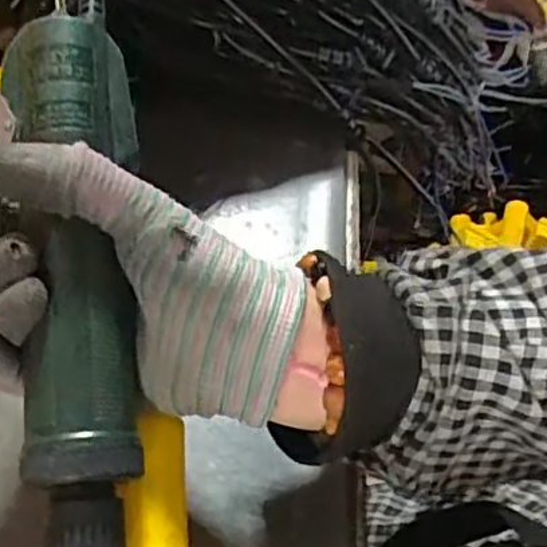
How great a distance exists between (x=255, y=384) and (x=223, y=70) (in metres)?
0.28

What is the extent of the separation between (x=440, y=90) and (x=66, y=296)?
1.167 feet

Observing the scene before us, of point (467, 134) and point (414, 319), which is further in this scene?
point (467, 134)

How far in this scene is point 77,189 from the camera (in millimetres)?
255

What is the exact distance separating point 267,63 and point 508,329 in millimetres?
259

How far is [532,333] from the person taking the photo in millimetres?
305

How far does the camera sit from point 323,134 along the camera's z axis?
1.670ft

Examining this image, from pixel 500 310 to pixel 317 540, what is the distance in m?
0.13

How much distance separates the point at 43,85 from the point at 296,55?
0.735 ft

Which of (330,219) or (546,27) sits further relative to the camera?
(546,27)

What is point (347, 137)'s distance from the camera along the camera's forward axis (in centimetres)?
50.4

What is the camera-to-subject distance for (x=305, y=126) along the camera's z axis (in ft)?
1.68

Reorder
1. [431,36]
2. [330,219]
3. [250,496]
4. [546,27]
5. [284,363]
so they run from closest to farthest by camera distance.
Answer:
[284,363] < [250,496] < [330,219] < [431,36] < [546,27]

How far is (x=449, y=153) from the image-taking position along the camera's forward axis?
0.61 m

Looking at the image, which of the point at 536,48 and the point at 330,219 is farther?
the point at 536,48

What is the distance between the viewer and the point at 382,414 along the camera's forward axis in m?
0.29

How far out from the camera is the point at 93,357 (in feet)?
0.84

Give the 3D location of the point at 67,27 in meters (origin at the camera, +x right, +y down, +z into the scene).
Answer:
(-0.084, -0.100, 0.303)

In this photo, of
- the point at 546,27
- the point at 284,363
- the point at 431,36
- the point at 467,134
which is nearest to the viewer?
the point at 284,363

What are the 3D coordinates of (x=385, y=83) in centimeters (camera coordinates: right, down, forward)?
(7.5, -12.8, 52.0)

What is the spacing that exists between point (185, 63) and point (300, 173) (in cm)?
10.4

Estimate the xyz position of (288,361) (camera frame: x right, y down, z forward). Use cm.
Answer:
(0.5, 3.2, 27.1)

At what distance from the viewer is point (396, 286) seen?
29.5cm
